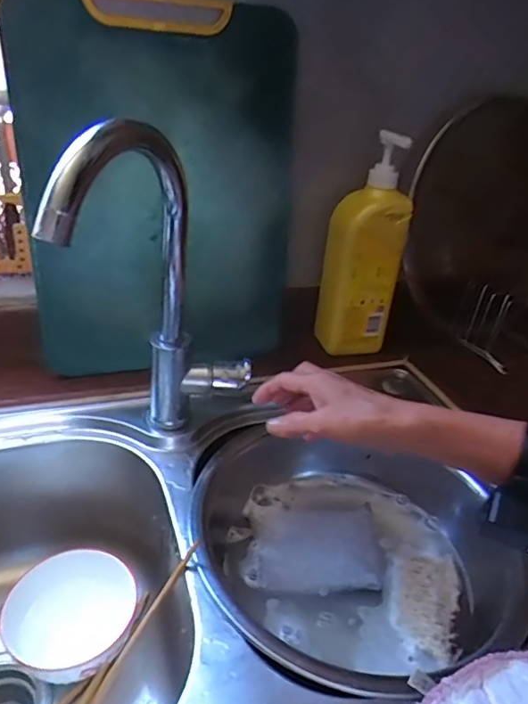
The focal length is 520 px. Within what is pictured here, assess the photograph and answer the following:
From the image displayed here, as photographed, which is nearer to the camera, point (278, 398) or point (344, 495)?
point (278, 398)

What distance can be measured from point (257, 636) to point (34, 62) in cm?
55.5

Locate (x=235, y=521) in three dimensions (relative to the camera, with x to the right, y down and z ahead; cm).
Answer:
(-3.2, 19.4, 58.9)

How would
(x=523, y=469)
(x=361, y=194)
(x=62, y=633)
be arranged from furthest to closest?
(x=361, y=194) > (x=62, y=633) > (x=523, y=469)

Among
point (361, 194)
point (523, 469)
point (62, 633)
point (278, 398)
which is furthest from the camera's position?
point (361, 194)

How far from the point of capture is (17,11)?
0.476 m

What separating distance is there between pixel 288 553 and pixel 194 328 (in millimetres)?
297

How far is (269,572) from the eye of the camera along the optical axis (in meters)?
0.527

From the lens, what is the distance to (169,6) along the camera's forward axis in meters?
0.529

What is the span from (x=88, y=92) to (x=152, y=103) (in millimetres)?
66

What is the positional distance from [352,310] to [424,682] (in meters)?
0.439

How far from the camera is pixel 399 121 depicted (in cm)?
80.0

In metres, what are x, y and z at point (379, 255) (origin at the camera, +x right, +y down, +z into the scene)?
(0.143, -0.120, 0.641)

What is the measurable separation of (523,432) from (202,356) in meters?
0.419

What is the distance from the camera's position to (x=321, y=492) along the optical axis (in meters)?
0.635

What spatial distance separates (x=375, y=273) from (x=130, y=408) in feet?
1.125

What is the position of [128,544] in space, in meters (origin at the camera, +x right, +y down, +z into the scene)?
(-0.166, 0.236, 0.632)

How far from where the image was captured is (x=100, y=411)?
0.592m

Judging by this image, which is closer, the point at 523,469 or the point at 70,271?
the point at 523,469

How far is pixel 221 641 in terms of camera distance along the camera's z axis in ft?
1.277

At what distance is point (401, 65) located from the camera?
2.015ft

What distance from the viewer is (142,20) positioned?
521 millimetres

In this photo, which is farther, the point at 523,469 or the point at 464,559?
the point at 464,559
